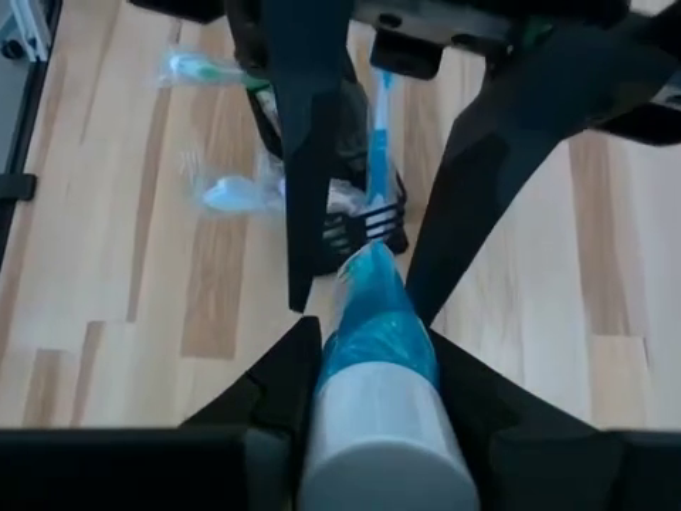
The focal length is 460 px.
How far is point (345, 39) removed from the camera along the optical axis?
0.319 feet

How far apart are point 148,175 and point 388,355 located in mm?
393

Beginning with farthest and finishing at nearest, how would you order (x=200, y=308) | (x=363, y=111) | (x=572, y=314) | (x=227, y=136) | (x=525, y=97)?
(x=227, y=136) → (x=200, y=308) → (x=572, y=314) → (x=363, y=111) → (x=525, y=97)

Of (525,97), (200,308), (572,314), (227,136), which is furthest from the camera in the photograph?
(227,136)

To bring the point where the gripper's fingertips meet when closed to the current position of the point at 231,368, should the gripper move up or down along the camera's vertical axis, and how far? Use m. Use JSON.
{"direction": "down", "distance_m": 0.070}

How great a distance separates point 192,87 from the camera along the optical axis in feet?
1.42

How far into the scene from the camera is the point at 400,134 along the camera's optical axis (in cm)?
39.9

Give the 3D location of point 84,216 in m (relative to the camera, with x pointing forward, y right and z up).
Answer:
(0.407, -0.235, 0.036)

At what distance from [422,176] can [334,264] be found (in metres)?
0.11

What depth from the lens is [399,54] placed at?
0.14 meters

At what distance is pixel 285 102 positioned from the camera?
4.05 inches

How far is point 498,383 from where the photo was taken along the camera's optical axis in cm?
7.3

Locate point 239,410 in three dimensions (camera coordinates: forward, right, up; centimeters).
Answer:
(6.2, -1.4, -2.1)

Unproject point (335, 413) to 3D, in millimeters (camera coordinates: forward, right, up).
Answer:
(62, -1, -21)

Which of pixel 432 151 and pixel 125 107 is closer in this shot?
pixel 432 151

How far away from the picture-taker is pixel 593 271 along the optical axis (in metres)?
0.35

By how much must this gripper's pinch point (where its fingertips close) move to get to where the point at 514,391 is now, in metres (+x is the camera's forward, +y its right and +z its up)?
(-0.039, 0.022, -0.002)

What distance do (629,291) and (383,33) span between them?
305mm

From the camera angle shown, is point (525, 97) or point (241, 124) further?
point (241, 124)

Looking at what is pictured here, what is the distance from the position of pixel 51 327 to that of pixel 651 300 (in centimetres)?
47.7

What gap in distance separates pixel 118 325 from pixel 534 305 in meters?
0.33

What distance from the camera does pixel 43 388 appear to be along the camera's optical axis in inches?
14.49

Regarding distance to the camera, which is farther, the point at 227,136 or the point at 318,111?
the point at 227,136

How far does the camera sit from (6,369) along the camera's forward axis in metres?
0.38

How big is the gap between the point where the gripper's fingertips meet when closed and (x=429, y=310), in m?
0.02

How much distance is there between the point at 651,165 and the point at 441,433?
0.40 metres

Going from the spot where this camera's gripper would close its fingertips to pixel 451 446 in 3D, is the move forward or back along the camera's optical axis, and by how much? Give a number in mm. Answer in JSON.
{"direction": "back", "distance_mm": 50}
